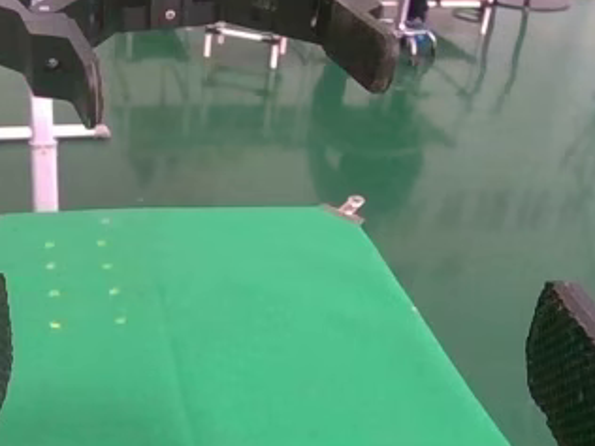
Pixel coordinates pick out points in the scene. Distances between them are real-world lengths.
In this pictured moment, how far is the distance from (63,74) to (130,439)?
2.080 ft

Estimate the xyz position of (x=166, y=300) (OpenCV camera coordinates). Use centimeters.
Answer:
(-17.3, 10.2, 106.5)

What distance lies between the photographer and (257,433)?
0.863 m

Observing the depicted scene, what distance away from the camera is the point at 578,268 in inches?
107.26

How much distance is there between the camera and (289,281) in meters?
1.123

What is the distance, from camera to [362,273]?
45.07 inches

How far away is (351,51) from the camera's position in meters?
0.335

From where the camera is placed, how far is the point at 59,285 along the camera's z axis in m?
1.077

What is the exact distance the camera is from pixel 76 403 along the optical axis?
880 mm

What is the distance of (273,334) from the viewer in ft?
3.334

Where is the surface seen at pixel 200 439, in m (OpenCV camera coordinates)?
(-0.103, 0.228, 0.849)

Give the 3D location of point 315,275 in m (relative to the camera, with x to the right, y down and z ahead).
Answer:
(0.022, 0.073, 1.132)

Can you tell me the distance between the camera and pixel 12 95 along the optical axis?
3.220 m
